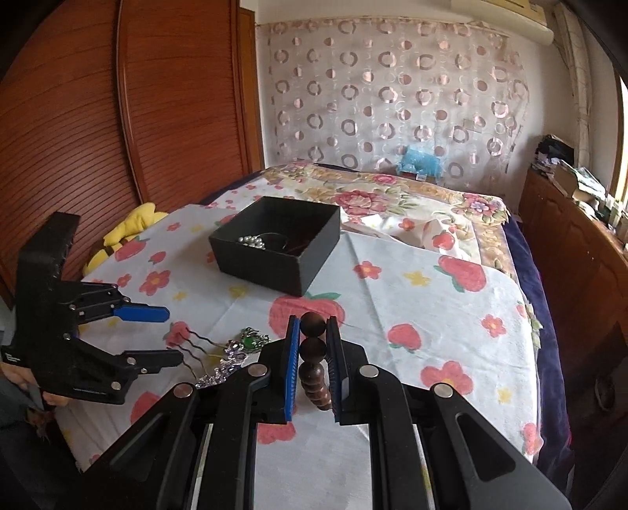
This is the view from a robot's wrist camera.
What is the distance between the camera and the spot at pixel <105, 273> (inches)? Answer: 12.5 in
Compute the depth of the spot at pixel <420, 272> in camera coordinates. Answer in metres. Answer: 0.296 m
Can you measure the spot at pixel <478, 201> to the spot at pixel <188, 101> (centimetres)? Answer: 154.7 cm
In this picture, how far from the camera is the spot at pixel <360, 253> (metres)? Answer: 0.331 m
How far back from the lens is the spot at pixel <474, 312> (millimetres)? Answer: 235 mm
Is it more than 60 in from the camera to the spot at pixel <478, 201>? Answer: no
